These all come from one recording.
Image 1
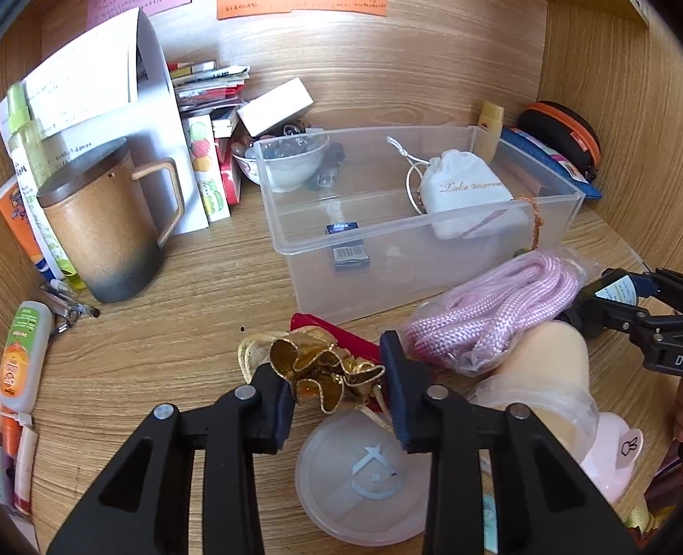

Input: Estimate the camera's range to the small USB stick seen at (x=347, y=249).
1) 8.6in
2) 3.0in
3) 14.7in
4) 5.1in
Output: 4)
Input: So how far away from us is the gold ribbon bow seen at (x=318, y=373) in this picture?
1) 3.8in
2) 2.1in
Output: 1)
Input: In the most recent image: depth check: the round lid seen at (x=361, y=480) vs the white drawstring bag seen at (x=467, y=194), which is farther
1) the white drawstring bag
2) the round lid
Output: 1)
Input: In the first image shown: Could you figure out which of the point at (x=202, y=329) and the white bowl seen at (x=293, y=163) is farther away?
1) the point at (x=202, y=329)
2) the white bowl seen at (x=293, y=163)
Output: 2)
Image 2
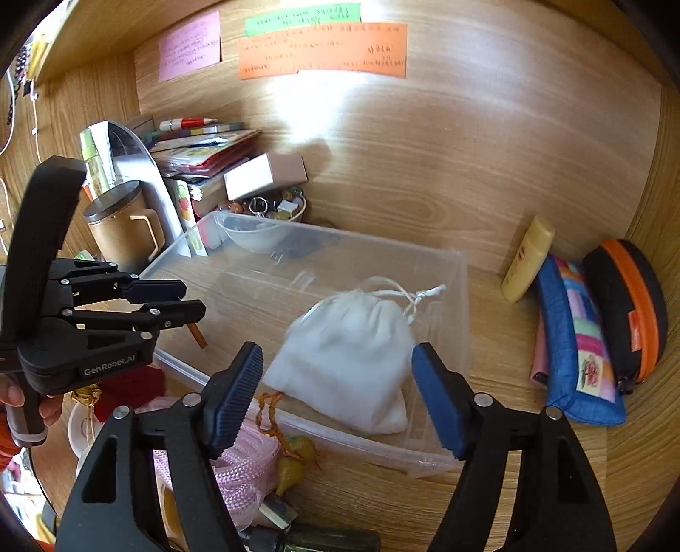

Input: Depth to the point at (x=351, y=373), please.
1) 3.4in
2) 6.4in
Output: 2)
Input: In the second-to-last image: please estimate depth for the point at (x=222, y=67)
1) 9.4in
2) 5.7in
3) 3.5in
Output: 1)
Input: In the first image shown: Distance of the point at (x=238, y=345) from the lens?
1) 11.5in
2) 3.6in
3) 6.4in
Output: 3)
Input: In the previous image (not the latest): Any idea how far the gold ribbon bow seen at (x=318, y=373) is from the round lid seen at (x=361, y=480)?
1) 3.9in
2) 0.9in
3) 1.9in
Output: 3)
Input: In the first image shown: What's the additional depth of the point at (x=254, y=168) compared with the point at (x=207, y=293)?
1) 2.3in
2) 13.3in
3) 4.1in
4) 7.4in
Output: 1)
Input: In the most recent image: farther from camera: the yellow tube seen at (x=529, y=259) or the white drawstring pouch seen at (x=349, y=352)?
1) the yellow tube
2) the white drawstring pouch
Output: 1)
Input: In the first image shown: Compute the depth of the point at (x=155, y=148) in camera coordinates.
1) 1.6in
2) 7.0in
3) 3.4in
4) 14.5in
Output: 2)
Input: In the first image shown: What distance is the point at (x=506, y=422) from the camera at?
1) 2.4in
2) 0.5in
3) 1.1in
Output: 1)
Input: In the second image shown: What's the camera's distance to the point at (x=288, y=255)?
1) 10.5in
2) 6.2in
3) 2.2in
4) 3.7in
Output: 1)
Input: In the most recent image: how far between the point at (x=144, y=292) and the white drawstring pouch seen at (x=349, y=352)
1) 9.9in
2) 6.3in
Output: 2)
